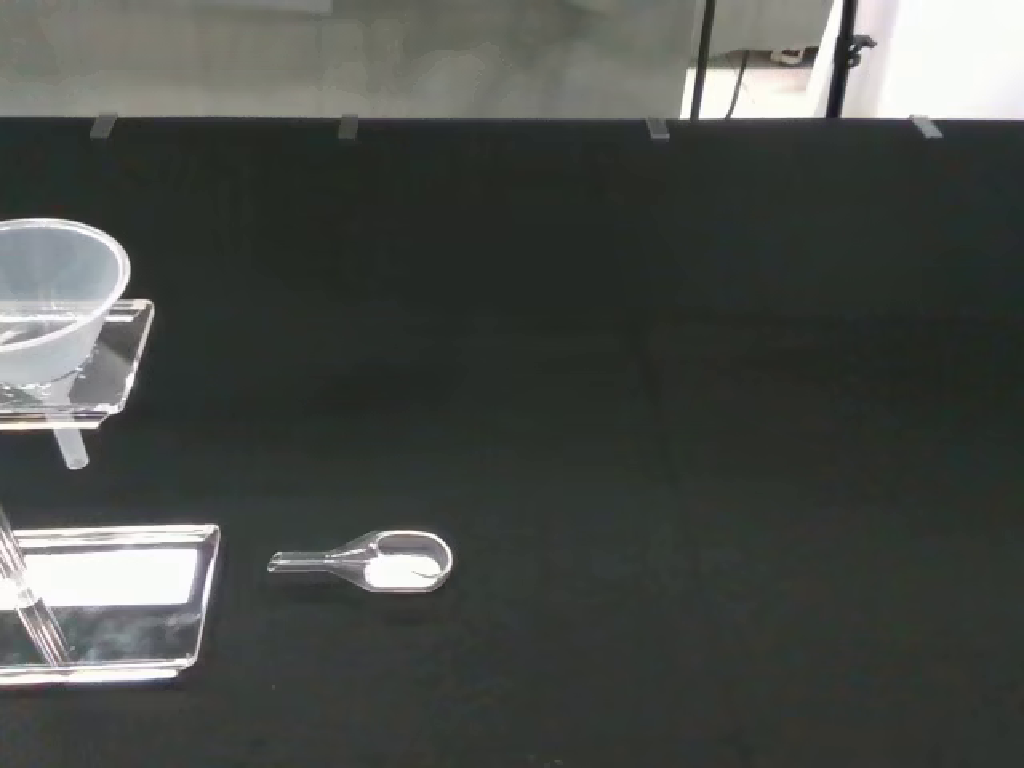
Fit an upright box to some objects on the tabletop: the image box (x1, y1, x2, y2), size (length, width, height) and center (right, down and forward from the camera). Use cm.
clear plastic scoop: [267, 530, 453, 594]; [10.5, 2.9, 1.8]; [-8.9, 10.5, 57.4] cm

